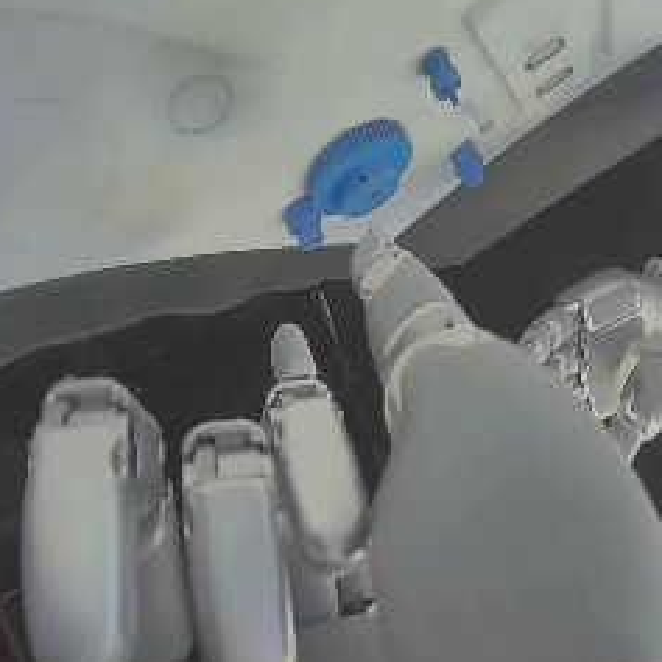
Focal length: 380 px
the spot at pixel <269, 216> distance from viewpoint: 0.233 m
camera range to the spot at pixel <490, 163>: 0.318 m
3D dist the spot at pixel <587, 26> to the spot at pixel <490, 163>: 0.163 m
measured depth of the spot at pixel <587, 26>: 0.156 m
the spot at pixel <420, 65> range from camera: 0.163 m
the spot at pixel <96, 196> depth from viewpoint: 0.137 m
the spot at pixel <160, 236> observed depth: 0.188 m
